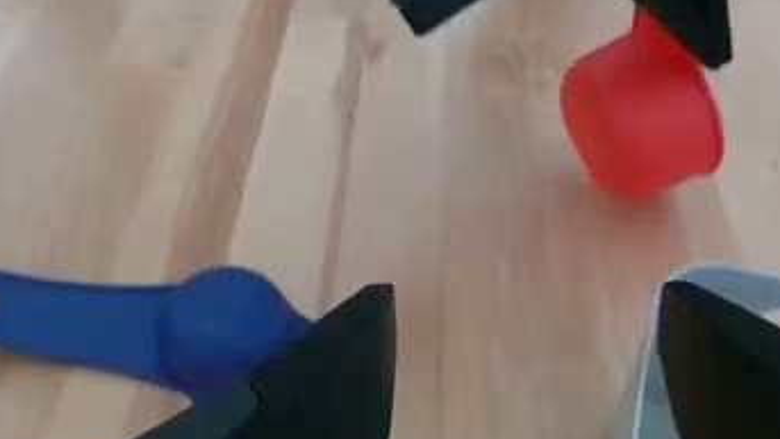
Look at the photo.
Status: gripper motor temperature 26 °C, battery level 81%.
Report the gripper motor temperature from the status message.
The gripper motor temperature is 26 °C.

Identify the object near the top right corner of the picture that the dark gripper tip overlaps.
It is a red cup-shaped scoop, like a measuring cup.

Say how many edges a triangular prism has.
A triangular prism has nine edges.

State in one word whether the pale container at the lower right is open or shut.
Open

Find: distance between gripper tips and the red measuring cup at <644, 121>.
220 mm.

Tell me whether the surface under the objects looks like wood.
Yes, the surface looks like wood.

